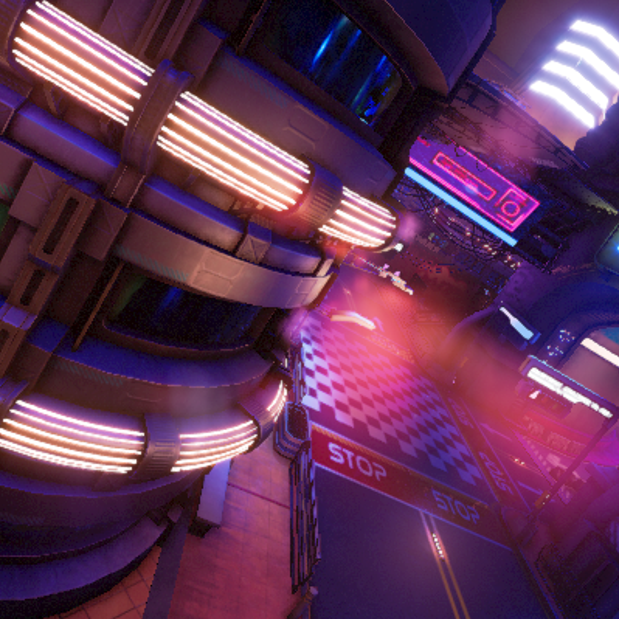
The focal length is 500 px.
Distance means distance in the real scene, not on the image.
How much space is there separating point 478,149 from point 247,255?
13.1 metres

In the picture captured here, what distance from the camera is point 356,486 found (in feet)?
62.7

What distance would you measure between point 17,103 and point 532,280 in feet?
116

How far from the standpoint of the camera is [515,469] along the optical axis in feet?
96.7

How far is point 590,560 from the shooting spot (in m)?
19.5

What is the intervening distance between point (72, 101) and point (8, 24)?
1200 mm

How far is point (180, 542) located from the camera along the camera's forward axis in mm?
12819

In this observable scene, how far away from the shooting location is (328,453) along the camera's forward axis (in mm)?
19974

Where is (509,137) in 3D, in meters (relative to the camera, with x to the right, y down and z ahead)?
(5.53, -4.75, 12.82)

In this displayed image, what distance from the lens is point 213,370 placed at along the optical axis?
9064mm

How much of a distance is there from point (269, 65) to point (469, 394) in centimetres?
3345

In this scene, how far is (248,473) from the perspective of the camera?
1623 centimetres

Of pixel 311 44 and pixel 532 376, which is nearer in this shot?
pixel 311 44

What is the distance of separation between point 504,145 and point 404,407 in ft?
57.9

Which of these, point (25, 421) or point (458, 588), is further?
point (458, 588)

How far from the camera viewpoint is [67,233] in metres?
6.43

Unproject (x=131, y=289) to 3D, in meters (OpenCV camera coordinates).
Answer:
(-2.69, -0.35, 7.97)

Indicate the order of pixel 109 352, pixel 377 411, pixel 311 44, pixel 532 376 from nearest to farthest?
pixel 311 44, pixel 109 352, pixel 532 376, pixel 377 411

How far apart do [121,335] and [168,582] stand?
6.71 m

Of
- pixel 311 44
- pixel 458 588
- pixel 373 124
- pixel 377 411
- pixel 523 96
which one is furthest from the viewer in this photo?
pixel 523 96

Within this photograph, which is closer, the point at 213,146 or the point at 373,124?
the point at 213,146

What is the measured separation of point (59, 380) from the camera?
7563mm

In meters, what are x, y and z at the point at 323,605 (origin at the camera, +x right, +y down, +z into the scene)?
(0.46, 7.68, 13.69)
